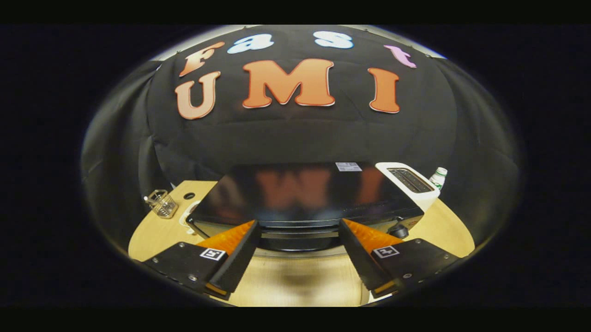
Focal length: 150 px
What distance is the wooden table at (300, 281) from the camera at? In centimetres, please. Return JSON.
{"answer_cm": 24.3}
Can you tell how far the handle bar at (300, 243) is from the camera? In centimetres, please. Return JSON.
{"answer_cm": 19.0}
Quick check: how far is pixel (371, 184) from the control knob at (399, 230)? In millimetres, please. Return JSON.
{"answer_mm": 118}
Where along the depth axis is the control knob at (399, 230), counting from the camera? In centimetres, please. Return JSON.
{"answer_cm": 19.3}
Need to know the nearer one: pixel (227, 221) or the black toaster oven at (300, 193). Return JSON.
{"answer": "pixel (227, 221)"}
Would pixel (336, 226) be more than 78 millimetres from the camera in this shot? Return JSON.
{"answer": true}
